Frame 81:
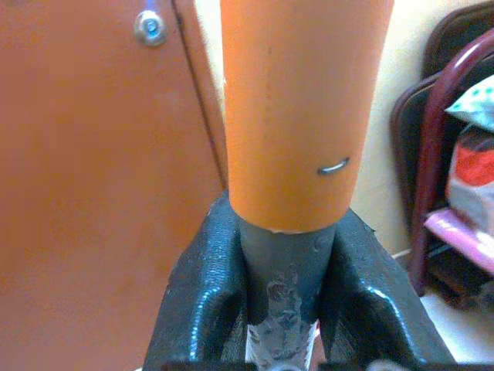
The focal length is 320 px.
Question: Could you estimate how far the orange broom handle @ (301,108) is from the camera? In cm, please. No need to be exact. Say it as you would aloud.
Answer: Five centimetres

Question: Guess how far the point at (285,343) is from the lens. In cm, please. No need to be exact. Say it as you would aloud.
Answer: Eight centimetres

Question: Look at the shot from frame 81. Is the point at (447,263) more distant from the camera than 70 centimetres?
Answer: Yes

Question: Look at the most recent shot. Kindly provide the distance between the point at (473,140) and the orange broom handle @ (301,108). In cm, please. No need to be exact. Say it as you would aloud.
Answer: Seventy-seven centimetres

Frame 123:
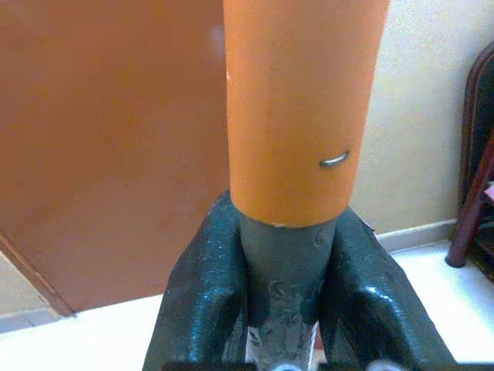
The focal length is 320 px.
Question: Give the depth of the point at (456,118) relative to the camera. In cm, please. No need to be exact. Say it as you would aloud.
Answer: Seventy-nine centimetres

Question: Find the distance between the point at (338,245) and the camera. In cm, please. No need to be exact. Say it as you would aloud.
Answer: Seven centimetres

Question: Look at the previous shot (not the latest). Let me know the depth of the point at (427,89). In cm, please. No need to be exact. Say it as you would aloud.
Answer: Seventy-four centimetres

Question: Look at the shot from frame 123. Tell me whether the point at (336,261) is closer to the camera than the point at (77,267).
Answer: Yes

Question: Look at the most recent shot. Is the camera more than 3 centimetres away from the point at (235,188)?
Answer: Yes

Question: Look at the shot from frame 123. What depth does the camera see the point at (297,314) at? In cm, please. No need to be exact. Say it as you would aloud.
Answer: Seven centimetres

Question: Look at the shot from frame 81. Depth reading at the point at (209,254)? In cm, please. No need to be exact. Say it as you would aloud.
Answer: Six centimetres

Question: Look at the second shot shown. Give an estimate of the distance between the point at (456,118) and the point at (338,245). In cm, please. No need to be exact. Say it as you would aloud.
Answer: Ninety centimetres

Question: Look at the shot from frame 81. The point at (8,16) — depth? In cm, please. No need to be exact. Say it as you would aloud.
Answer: Fifty-one centimetres

